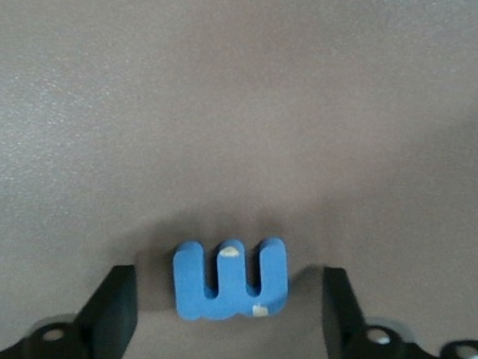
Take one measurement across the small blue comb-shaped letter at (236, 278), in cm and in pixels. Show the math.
Real size ≈ 3.6 cm
Endpoints: (175, 281), (287, 277)
Size in the image = √((287 − 175)² + (281 − 277)²) = 112 px
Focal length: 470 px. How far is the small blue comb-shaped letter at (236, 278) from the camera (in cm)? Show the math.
Distance = focal length × real size / size in the image = 470 × 3.6 / 112 = 15.1 cm
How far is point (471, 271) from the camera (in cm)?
15.7
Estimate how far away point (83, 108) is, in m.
0.152
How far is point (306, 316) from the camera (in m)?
0.159
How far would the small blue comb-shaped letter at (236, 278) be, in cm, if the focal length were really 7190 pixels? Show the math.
Distance = focal length × real size / size in the image = 7190 × 3.6 / 112 = 231.1 cm
